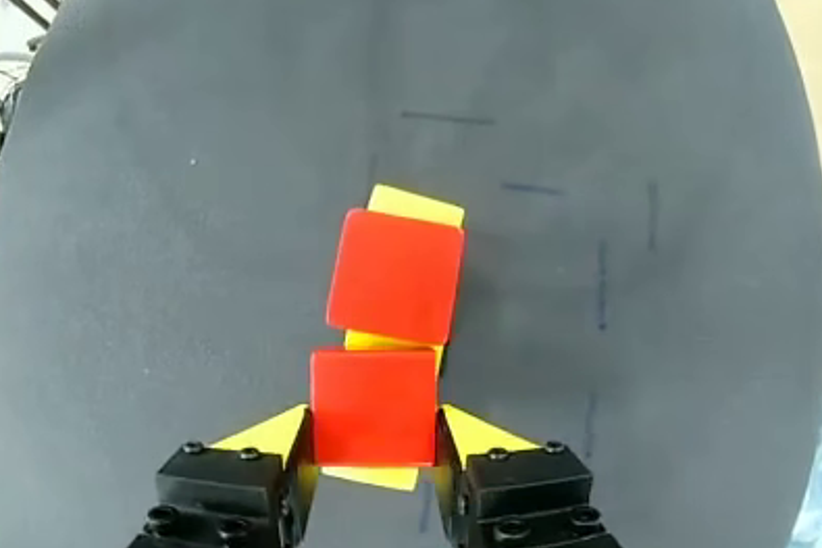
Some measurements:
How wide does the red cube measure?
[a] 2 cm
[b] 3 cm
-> b
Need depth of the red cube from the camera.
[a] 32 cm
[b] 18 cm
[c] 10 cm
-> c
